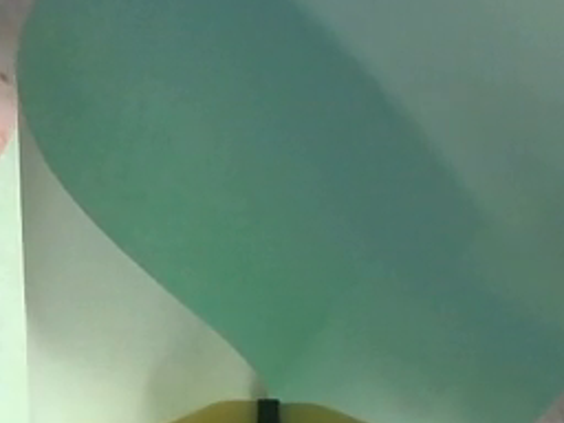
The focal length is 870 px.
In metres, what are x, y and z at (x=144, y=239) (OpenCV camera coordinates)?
(-0.023, 0.004, 0.145)

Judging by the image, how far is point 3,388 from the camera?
0.160 m

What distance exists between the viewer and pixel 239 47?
5.29 inches

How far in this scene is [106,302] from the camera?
5.90 inches

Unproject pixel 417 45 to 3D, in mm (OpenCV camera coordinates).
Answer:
(20, -24, 124)

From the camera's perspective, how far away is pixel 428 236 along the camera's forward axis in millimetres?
128

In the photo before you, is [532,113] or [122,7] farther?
[122,7]

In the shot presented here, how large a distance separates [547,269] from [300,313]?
38 millimetres

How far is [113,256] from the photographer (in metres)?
0.148

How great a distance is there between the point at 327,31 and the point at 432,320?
4.6 cm

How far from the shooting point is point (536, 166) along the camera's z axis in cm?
12.1

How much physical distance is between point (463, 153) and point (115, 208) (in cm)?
5.9

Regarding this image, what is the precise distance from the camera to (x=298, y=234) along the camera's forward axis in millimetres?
135

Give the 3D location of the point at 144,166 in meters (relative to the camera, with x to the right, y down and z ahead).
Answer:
(-0.023, -0.008, 0.143)

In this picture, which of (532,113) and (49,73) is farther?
(49,73)

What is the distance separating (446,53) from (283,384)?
0.058 metres

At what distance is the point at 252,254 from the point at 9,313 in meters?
0.050

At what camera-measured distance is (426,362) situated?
0.429ft

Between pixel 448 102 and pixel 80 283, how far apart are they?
0.071 meters

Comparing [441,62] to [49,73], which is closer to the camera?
[441,62]

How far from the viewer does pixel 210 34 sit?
5.35 inches
